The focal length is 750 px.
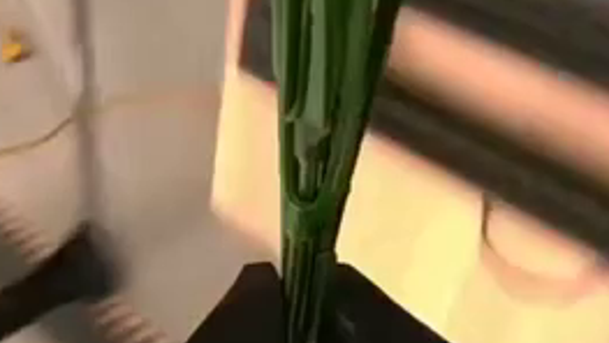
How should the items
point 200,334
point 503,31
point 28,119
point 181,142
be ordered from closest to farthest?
point 200,334 → point 503,31 → point 181,142 → point 28,119

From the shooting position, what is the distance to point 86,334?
9.070 feet

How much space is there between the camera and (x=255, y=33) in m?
0.34

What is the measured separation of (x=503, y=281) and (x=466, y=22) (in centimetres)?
10.4

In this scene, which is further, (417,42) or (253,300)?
(417,42)

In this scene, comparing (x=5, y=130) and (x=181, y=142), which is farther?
(x=5, y=130)

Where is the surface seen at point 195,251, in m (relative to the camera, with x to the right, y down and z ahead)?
(-0.301, 0.218, 2.029)

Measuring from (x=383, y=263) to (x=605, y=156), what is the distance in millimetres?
119

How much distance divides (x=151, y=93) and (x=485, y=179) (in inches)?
65.46

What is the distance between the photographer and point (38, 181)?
8.241ft

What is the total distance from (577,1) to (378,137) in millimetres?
97

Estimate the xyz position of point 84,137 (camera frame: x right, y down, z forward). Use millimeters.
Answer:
(-659, -100, 2185)

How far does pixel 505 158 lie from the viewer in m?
0.28

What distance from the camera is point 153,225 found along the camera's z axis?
2115 mm

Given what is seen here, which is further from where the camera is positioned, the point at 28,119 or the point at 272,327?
the point at 28,119

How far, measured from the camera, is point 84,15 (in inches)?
76.26

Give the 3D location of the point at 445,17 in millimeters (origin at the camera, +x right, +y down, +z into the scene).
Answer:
(49, -55, 272)

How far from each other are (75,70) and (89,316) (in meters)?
0.93

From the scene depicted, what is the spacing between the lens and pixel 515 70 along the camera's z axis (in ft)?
0.87

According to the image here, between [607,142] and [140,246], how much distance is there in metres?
2.07

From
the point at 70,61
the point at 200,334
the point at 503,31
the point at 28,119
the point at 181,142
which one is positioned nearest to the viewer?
the point at 200,334

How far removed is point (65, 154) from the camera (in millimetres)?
2299

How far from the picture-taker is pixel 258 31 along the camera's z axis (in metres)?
0.33
